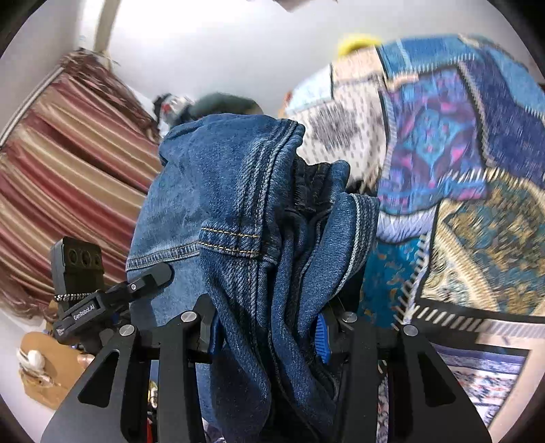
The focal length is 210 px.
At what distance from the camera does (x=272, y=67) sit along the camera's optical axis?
1031 millimetres

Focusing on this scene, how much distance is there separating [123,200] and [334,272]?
1790mm

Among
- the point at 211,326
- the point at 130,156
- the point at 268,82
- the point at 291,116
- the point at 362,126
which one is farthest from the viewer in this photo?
the point at 130,156

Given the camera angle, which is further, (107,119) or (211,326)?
(107,119)

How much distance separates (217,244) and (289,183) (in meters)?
0.04

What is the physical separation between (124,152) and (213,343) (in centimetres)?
183.9

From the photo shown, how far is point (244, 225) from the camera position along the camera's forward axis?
0.287ft

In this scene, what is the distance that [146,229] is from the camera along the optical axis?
0.478 feet

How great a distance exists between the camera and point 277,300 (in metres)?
0.08

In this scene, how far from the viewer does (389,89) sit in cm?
27.7

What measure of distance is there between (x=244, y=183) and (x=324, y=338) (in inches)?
2.78

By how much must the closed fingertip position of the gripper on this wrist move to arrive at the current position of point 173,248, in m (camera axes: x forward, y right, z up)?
(0.003, -0.064, 0.022)

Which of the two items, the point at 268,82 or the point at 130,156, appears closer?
the point at 268,82

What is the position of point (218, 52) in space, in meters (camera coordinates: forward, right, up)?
(0.994, -0.309, 1.120)

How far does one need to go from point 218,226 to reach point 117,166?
1795 mm

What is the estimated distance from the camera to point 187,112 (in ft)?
3.94

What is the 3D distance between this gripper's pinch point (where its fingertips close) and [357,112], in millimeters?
365

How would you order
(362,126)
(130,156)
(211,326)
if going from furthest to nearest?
1. (130,156)
2. (362,126)
3. (211,326)

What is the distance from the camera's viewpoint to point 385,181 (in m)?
0.25

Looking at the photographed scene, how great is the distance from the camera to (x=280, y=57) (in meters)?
0.95

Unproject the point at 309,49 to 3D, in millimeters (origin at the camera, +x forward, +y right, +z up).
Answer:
(858, 244, 991)

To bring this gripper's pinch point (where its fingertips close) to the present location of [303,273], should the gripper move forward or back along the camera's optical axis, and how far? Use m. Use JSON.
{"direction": "back", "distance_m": 0.039}

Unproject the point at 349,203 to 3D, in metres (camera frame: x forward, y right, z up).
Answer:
(0.084, 0.035, 0.010)

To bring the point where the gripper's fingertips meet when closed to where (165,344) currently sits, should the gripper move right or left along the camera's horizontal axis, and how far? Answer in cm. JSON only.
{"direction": "left", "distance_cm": 3.6}

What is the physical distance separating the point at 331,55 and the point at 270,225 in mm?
1274

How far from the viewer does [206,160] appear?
99 millimetres
